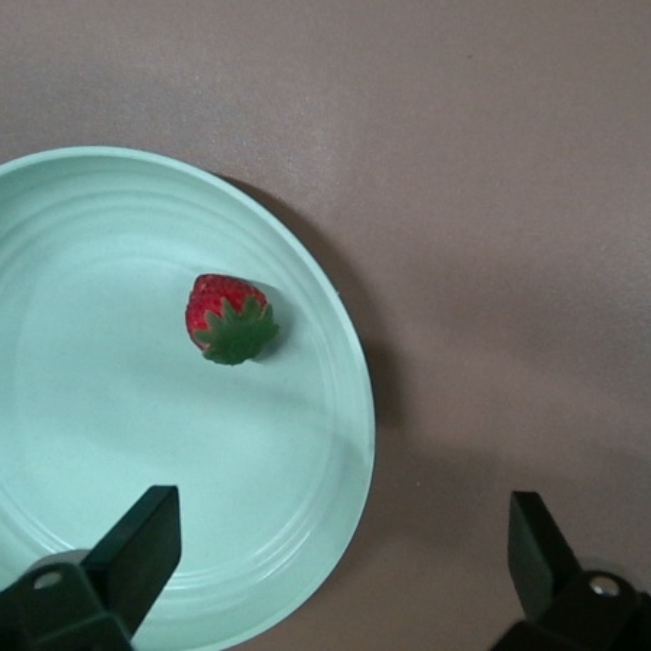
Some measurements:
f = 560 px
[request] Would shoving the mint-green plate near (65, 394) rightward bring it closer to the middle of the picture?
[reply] yes
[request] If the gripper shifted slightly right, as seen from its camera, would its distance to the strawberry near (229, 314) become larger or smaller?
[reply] larger
